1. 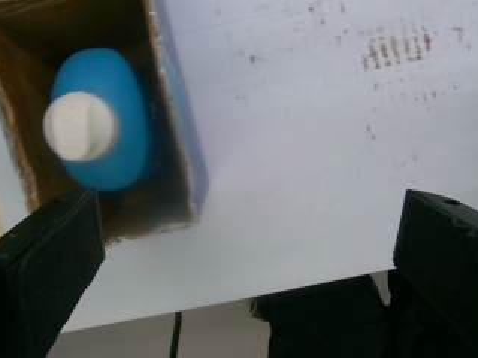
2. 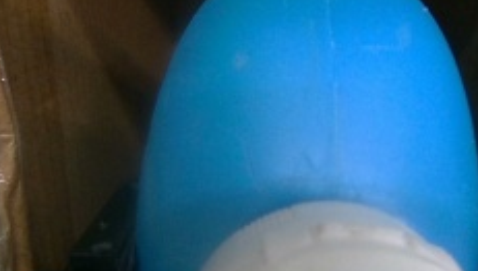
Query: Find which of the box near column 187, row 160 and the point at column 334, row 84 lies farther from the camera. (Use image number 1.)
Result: The point at column 334, row 84
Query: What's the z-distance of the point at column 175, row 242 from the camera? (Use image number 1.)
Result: 35.9 cm
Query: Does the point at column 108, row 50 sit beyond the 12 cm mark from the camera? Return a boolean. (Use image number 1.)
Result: True
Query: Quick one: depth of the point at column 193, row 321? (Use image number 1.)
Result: 109.2 cm
